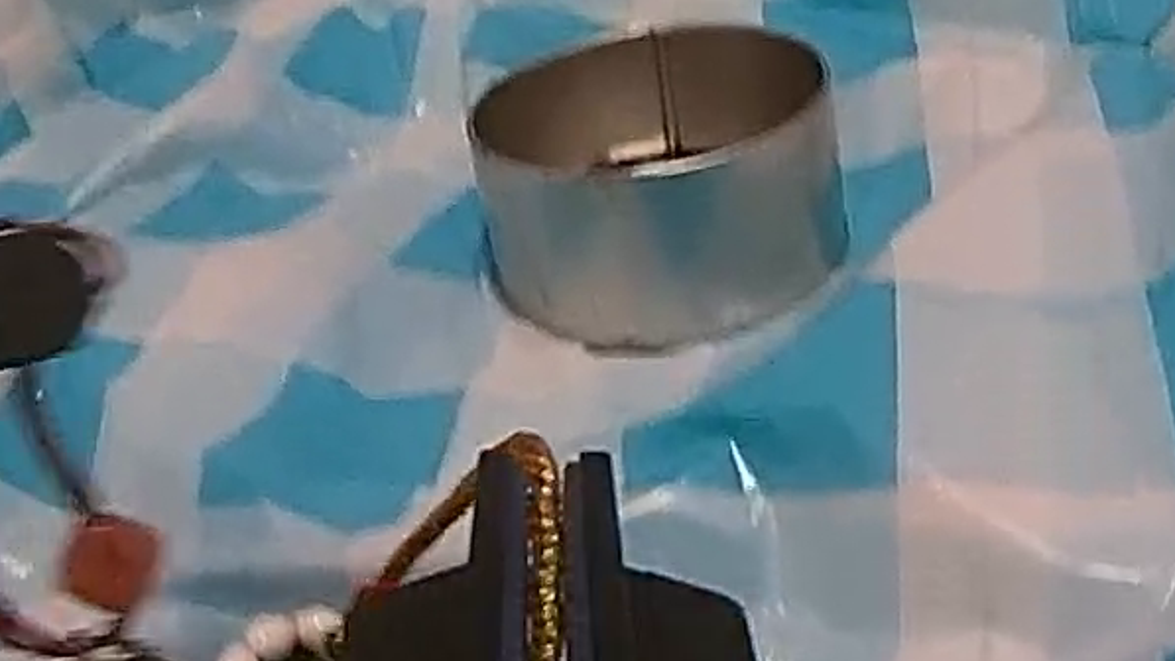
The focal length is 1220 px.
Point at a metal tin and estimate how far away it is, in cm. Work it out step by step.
Position in the image: (660, 209)
Opposite edges: (485, 222), (840, 159)
Size in the image = √((840 − 485)² + (222 − 159)²) = 361 px
Actual size ≈ 9.2 cm
Depth = focal length × actual size / size in the image = 1220 × 9.2 / 361 = 31.1 cm
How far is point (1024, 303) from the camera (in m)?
0.246
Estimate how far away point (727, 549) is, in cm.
22.4
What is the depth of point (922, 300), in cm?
25.0
